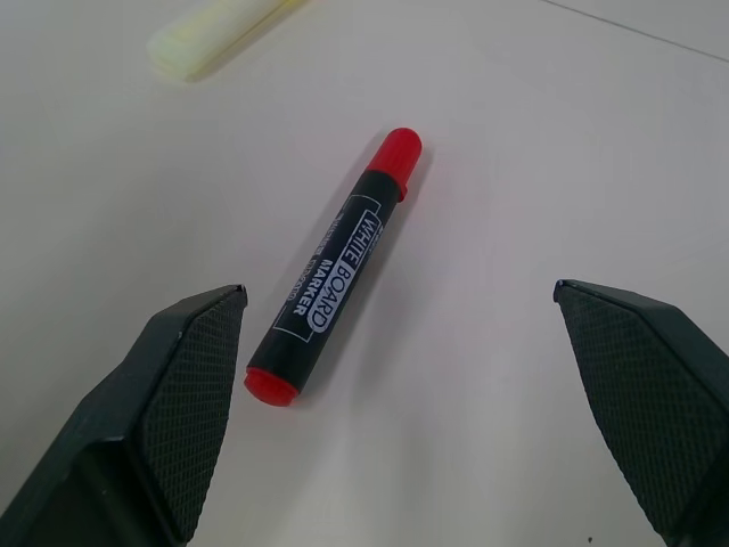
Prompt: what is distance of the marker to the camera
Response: 15.7 cm.

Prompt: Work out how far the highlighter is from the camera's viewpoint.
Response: 23.6 cm.

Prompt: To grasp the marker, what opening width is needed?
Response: 1.8 cm.

